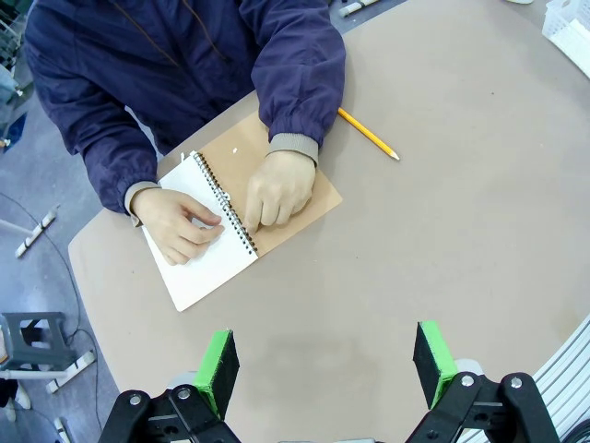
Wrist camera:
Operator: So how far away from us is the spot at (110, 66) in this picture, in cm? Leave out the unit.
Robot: 42.8
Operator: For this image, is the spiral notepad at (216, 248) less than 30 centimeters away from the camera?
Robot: No.
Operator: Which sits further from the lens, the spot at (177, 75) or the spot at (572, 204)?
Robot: spot at (177, 75)
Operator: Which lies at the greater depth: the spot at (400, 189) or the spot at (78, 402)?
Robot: spot at (78, 402)
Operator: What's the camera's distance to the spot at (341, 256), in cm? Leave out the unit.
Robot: 42.2
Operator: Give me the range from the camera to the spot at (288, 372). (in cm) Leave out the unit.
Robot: 39.7
